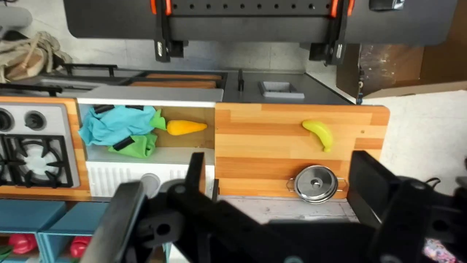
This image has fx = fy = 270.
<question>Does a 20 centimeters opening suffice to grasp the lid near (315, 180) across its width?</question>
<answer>Yes.</answer>
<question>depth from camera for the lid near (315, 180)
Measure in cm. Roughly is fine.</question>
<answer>It's roughly 66 centimeters from the lens.</answer>
